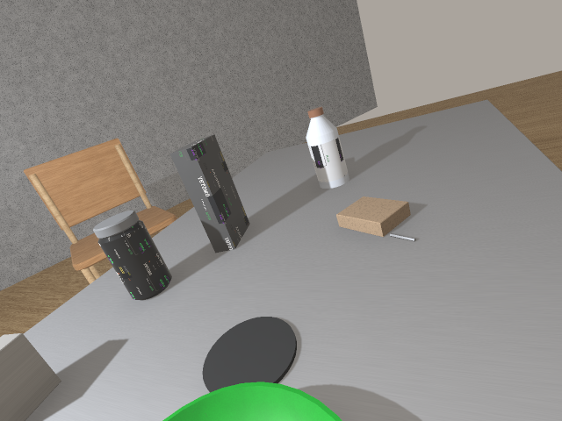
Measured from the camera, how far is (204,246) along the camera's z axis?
1.879 feet

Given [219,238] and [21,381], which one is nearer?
[21,381]

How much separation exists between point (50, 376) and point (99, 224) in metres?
0.188

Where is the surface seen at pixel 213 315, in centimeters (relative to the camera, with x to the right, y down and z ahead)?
(-8.1, 12.6, 37.1)

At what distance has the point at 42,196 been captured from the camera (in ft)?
4.624

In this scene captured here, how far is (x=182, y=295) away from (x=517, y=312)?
0.382m

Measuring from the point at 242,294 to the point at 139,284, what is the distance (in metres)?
0.162

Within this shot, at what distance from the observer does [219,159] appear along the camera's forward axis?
534 mm

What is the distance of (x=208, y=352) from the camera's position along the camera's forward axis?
0.317 meters

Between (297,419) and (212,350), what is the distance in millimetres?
136

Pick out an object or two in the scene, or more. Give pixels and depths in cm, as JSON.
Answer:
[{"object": "box", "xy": [212, 192], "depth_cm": 48.2}, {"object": "coaster", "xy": [250, 353], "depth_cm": 29.2}, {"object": "bottle", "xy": [326, 151], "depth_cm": 60.7}, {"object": "jar", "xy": [133, 254], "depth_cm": 42.8}]

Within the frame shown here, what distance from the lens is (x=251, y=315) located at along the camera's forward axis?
13.74 inches

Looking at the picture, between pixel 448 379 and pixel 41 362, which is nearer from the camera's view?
pixel 448 379

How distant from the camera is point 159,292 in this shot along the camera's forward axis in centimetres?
45.8

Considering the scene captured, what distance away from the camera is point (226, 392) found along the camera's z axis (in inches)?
8.78

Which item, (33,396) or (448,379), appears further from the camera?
(33,396)

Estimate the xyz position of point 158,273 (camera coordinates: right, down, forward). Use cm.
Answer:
(-18.0, 9.2, 45.4)

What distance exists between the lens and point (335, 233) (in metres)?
0.458
